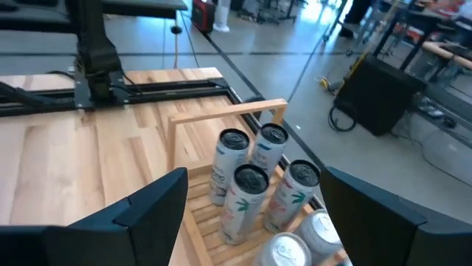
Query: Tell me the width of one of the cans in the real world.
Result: 5.4 cm
